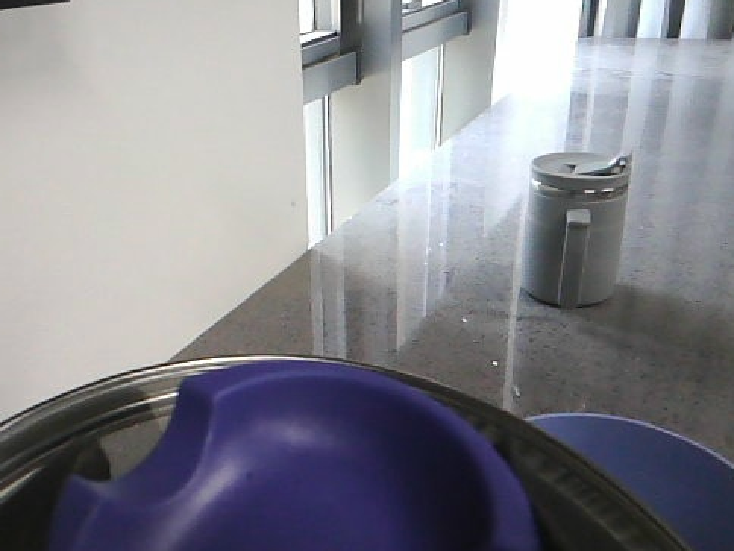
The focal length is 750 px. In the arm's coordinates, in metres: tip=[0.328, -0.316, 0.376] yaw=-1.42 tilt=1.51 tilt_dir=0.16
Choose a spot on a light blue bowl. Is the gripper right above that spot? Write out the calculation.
Light blue bowl: at (696, 492)
Spot straight below the gripper: (289, 493)
Error right in the image ≈ 0.213 m
Error up in the image ≈ 0.241 m
Image right, in the arm's axes = (cos(yaw), sin(yaw)) = (cos(-1.42), sin(-1.42)) = (0.150, -0.989)
Image up, in the arm's axes = (-sin(yaw), cos(yaw)) = (0.989, 0.150)
Move = error right × image right + error up × image up = 0.213 × (0.150, -0.989) + 0.241 × (0.989, 0.150) = (0.270, -0.175) m
Goal = tip + move = (0.328, -0.316) + (0.270, -0.175) = (0.598, -0.491) m
Distance to move = √(0.270² + (-0.175)²) = 0.322 m
Lined up (within 0.02 m)? 0.322 ≥ 0.02, so no
